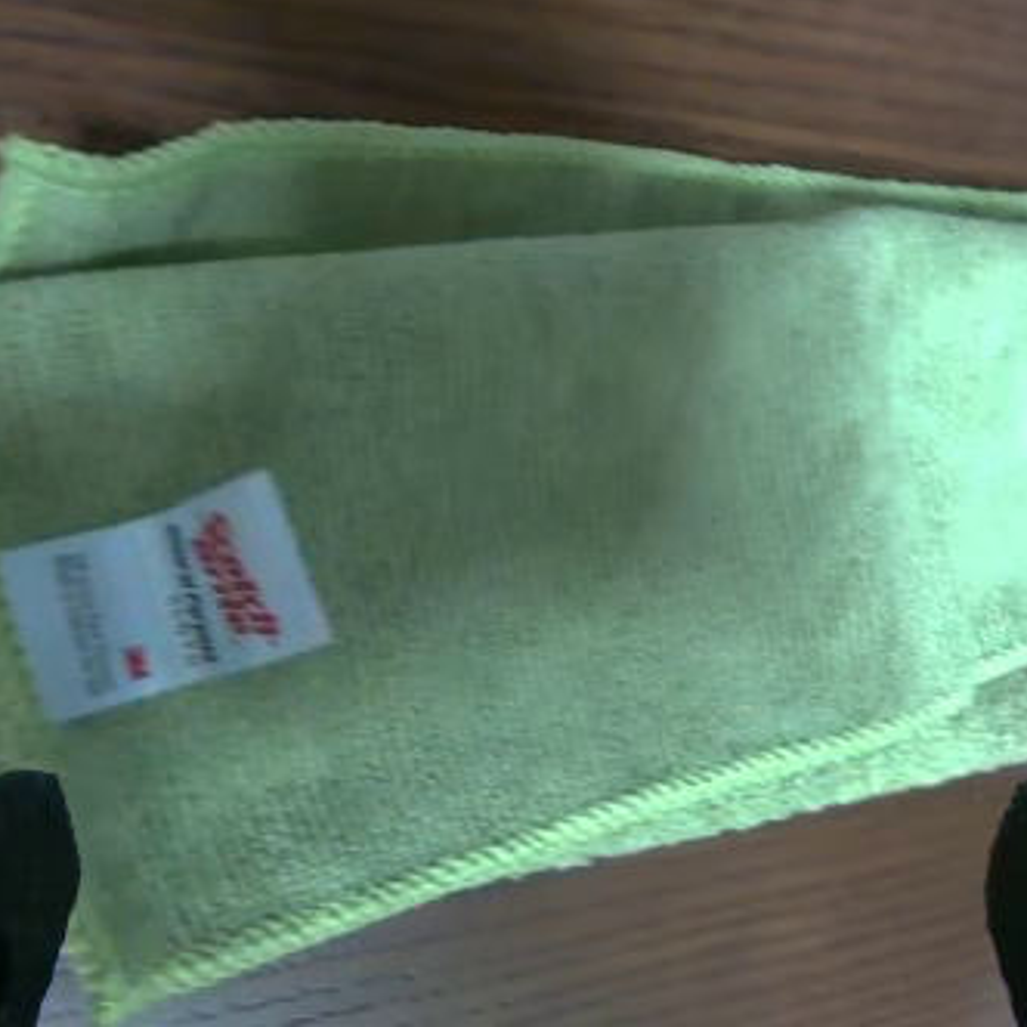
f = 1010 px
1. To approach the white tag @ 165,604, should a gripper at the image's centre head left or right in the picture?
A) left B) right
A
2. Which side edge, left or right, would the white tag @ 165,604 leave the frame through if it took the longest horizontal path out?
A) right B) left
A
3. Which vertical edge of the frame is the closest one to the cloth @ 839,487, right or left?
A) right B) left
A
